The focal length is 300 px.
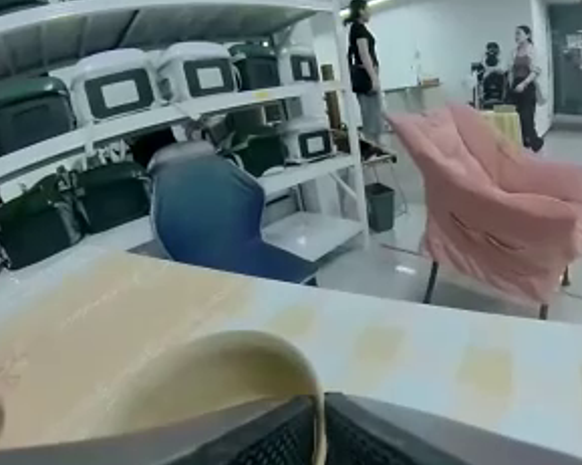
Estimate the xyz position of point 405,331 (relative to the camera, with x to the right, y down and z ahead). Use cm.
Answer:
(8.2, 7.1, 20.1)

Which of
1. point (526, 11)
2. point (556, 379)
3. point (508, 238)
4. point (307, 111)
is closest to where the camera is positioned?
point (556, 379)

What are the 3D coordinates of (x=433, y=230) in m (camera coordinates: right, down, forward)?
(0.532, -0.010, 1.056)

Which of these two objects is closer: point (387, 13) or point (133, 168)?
point (133, 168)

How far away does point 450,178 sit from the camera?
0.889m

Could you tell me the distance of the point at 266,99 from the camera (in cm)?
128.8

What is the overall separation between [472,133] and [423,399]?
1.386 m

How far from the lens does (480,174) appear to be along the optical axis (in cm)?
115.8

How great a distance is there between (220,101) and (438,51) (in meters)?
4.668

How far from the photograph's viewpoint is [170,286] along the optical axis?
34.4 centimetres

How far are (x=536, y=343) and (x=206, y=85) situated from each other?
1300 millimetres

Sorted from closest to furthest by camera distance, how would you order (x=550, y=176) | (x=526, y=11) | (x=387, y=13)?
(x=550, y=176) < (x=526, y=11) < (x=387, y=13)

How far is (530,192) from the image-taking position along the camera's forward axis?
107.2cm

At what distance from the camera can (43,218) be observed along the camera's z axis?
3.127 feet

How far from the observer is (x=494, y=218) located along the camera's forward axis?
0.818 meters

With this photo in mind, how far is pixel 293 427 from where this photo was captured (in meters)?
0.089

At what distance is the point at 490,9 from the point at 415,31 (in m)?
1.261

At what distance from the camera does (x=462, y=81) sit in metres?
4.100

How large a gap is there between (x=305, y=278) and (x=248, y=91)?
82.8 centimetres

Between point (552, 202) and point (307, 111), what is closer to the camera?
point (552, 202)

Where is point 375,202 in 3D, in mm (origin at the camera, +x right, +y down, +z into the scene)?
(568, -207, 1986)

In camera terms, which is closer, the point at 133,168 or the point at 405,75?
the point at 133,168

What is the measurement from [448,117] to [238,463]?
144.6 centimetres
